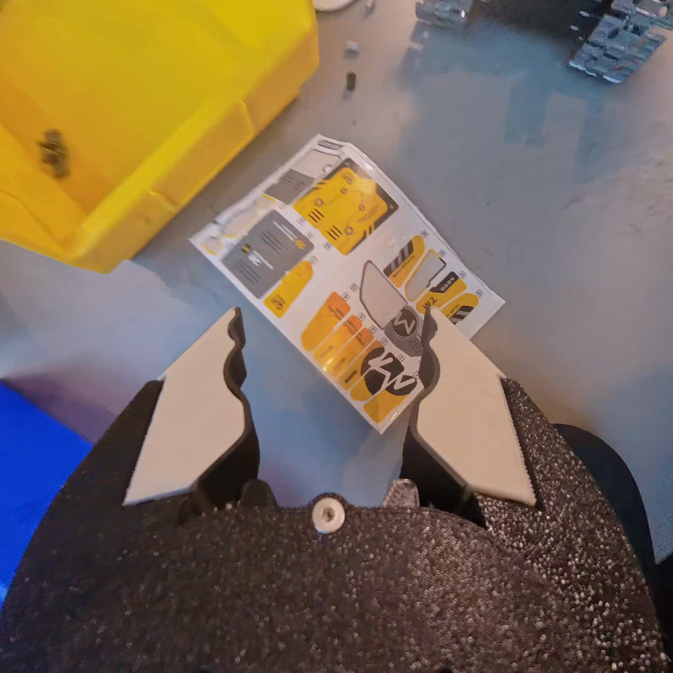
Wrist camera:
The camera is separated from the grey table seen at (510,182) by 0.206 m.
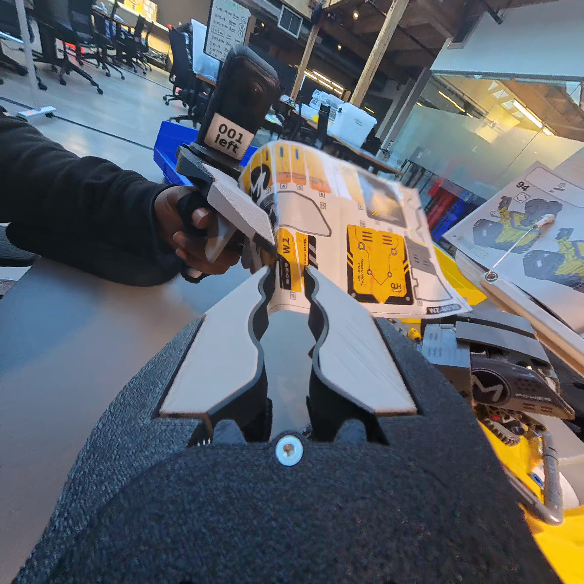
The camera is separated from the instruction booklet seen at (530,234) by 0.282 m.
